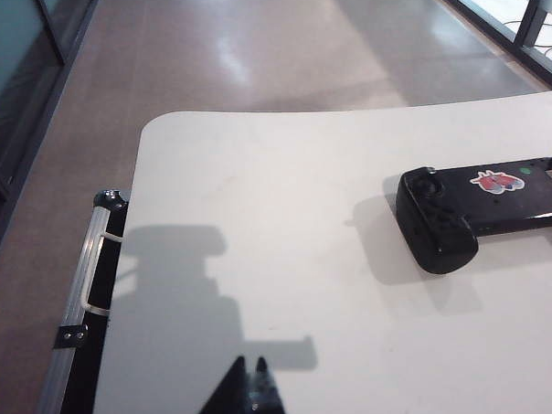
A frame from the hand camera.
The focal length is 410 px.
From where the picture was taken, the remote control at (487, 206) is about 38 cm away.
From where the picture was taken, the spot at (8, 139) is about 156 cm away.
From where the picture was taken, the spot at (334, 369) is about 30 cm away.
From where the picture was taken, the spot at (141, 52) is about 232 cm away.
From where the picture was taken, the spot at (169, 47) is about 236 cm away.
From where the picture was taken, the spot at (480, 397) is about 29 cm away.
